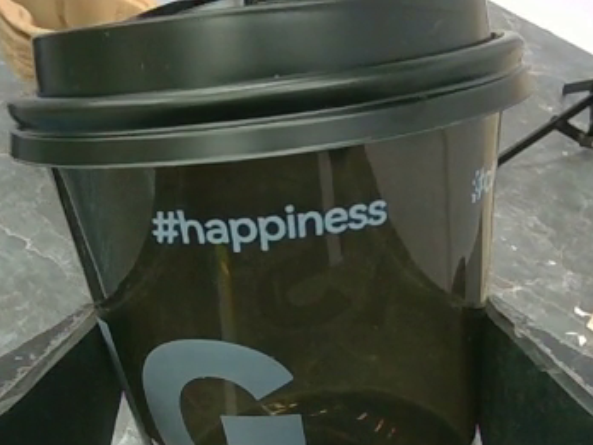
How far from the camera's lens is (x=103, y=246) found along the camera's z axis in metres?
0.112

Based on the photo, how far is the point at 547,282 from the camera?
0.469m

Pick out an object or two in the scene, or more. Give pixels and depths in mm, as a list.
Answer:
- cup (300, 329): 107 mm

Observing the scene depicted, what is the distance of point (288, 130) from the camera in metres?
0.091

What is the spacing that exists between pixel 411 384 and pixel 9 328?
31.8 cm

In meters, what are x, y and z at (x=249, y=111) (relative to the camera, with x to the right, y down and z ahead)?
(-0.006, -0.014, 0.093)

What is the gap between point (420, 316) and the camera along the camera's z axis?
11.3cm

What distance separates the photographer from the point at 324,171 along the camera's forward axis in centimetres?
9.7

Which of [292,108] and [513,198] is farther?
[513,198]

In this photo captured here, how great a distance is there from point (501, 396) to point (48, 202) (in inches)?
15.87

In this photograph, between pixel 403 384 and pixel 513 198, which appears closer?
pixel 403 384

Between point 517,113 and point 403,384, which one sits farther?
point 517,113

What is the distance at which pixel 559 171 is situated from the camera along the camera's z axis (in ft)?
1.908

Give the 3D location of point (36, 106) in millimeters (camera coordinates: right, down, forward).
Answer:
(-36, -16, 103)

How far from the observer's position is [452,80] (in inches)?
4.00

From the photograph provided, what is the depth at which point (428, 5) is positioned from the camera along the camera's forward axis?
0.328 feet

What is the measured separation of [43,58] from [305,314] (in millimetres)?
53

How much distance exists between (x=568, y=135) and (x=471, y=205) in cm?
54.0
